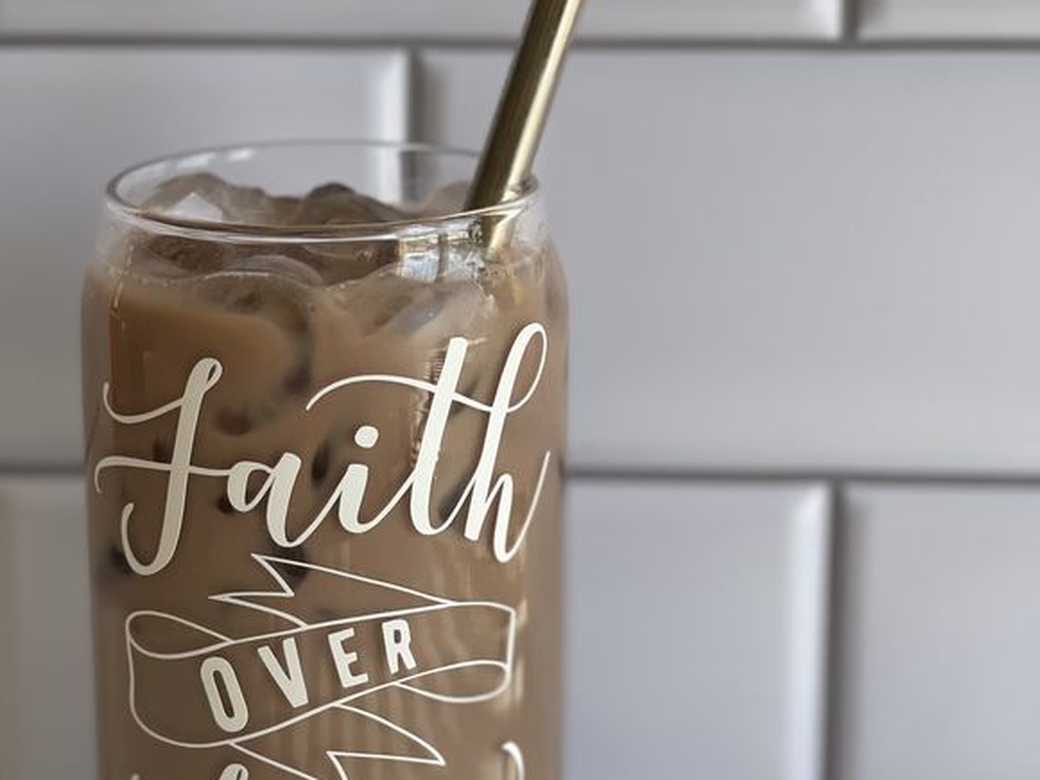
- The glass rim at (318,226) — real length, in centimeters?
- I'd put the glass rim at (318,226) at 6.7cm.
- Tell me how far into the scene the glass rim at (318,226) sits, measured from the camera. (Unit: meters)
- 0.506m from the camera.
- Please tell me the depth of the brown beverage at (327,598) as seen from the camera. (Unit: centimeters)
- Roughly 51.2cm from the viewpoint.
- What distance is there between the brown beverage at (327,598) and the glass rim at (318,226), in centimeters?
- Approximately 5.8cm.
